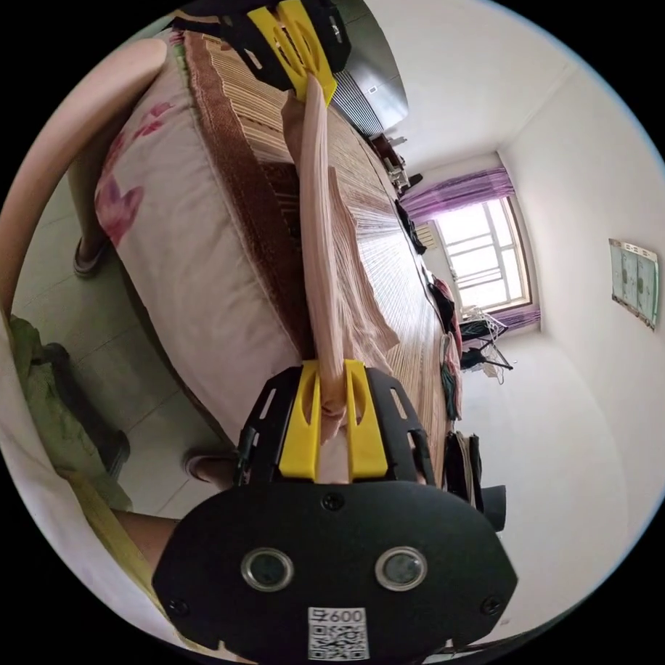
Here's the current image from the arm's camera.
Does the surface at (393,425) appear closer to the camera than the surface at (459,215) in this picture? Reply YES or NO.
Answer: YES
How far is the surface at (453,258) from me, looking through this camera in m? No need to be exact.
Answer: approximately 3.5 metres
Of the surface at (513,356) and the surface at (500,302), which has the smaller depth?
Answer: the surface at (513,356)
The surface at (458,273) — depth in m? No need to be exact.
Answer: approximately 3.5 metres
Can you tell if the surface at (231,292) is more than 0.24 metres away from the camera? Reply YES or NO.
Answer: NO
